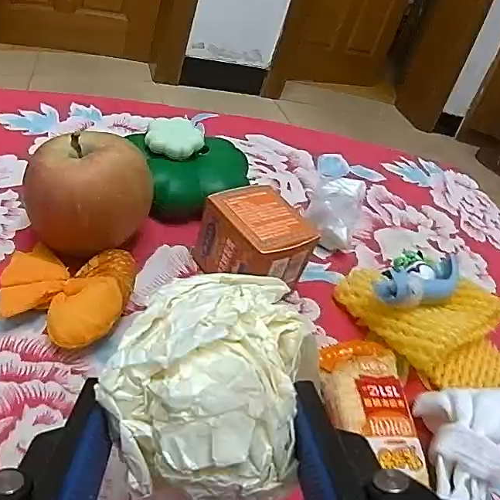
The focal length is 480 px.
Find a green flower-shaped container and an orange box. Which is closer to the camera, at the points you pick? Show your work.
Green flower-shaped container: pixel (193, 168), depth ≈ 30.0 cm
Orange box: pixel (255, 234), depth ≈ 23.5 cm
Compare the depths: 23.5 < 30.0
Answer: orange box
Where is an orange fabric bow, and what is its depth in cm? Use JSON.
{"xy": [73, 300], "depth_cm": 20.6}
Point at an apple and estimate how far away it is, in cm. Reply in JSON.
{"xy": [89, 195], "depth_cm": 22.0}
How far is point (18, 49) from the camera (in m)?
1.779
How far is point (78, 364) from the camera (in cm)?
20.9
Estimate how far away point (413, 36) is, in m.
2.326
